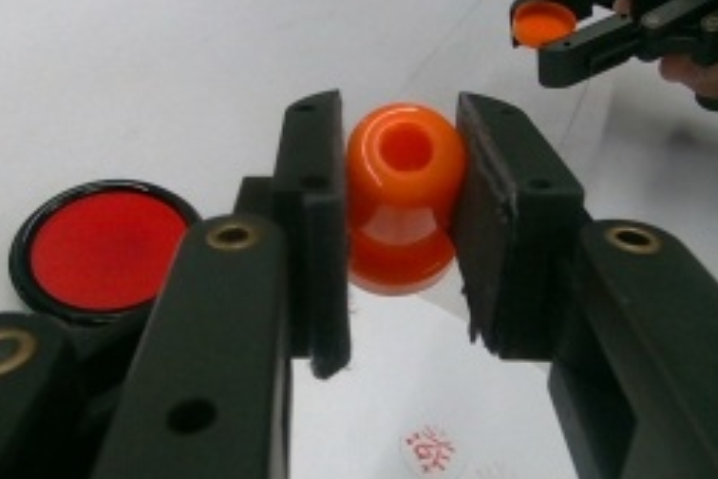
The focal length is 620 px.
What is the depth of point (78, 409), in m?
0.060
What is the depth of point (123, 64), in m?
0.317
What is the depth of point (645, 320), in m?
0.061
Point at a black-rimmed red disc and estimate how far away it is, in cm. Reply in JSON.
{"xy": [98, 240], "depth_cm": 22.5}
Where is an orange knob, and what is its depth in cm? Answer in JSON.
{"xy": [403, 141], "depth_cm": 10.1}
